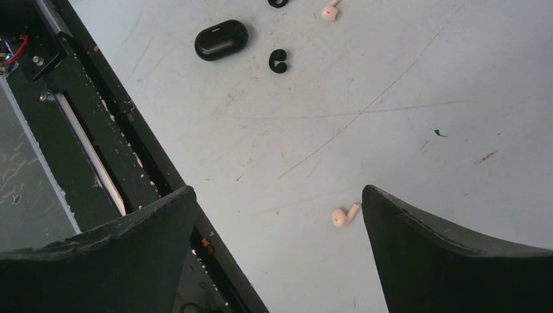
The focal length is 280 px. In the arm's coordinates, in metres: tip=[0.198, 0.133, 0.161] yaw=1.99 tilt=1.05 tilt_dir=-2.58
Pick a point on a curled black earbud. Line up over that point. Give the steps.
Curled black earbud: pixel (279, 68)
Spot straight below the gripper: (314, 195)
Error right in the image ≈ -0.034 m
Error up in the image ≈ 0.142 m
Image right, in the arm's axes = (cos(yaw), sin(yaw)) = (cos(1.99), sin(1.99)) = (-0.407, 0.913)
Image up, in the arm's axes = (-sin(yaw), cos(yaw)) = (-0.913, -0.407)
Move = error right × image right + error up × image up = -0.034 × (-0.407, 0.913) + 0.142 × (-0.913, -0.407) = (-0.116, -0.089) m
Target = tip + move = (0.198, 0.133) + (-0.116, -0.089) = (0.082, 0.044) m
Distance to move = √((-0.116)² + (-0.089)²) = 0.146 m
Lined up to begin with (within 0.02 m)? 0.146 ≥ 0.02, so no
